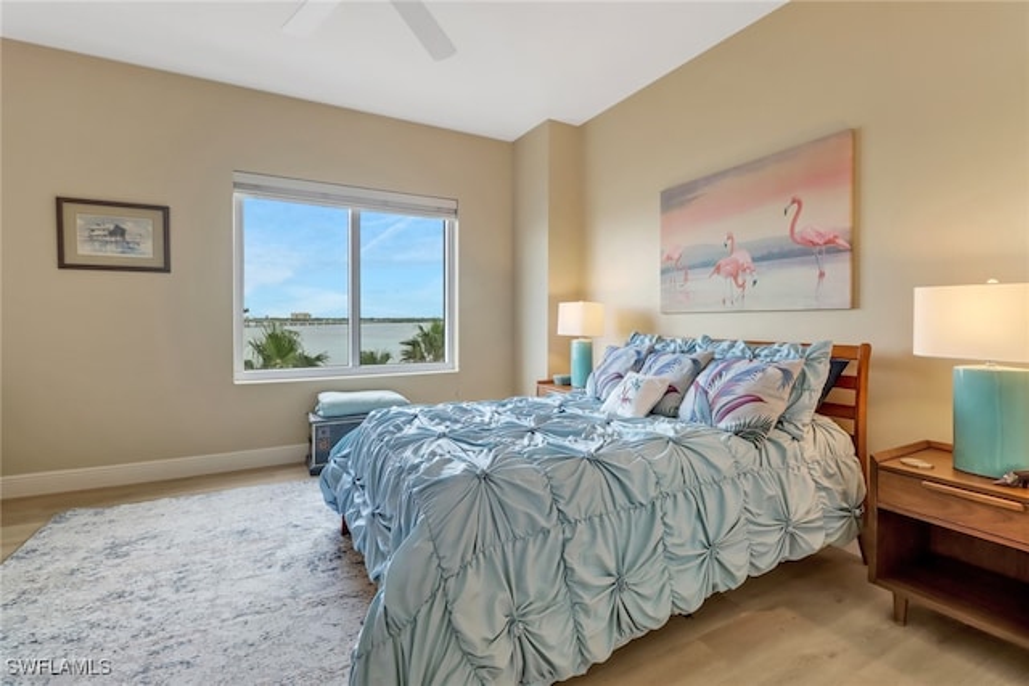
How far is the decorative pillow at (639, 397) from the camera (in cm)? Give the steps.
Edges: (601, 410), (669, 379)
Physical span ≈ 37.1 cm
Apparent span = sqrt((669 - 601)^2 + (410 - 379)^2) = 75 px
Focal length ≈ 490 px
Depth = focal length * physical span / apparent span = 490 * 37.1 / 75 = 242.4 cm
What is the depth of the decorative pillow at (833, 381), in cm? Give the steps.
Edges: (848, 360), (817, 411)
Physical span ≈ 27.8 cm
Apparent span = sqrt((848 - 817)^2 + (411 - 360)^2) = 60 px
Depth = focal length * physical span / apparent span = 490 * 27.8 / 60 = 227.0 cm
